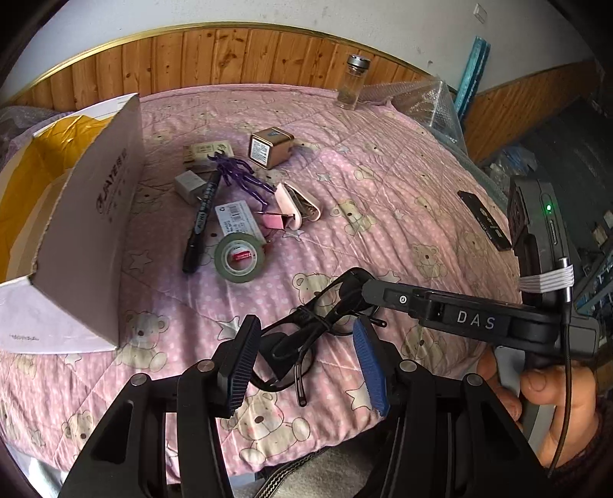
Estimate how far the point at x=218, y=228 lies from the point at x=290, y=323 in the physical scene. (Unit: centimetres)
approx 13.2 centimetres
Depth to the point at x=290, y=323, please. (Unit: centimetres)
It's roughly 20.4 centimetres from the lens.
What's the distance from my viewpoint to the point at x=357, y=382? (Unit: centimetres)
Estimated at 18.1 centimetres.
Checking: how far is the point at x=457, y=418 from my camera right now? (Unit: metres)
I'd say 0.055 metres.
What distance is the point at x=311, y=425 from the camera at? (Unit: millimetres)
I'd estimate 152 millimetres.
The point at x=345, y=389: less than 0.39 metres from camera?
Yes.
